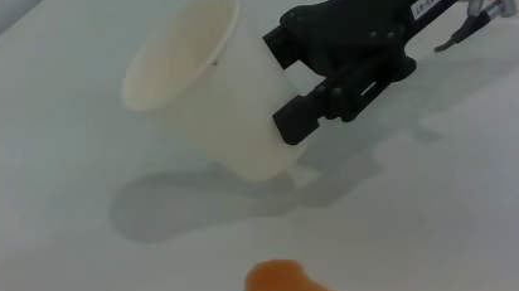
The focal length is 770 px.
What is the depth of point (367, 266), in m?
0.364
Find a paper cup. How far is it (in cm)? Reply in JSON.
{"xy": [207, 74], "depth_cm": 36.6}
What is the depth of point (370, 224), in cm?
39.3
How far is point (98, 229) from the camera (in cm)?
42.4
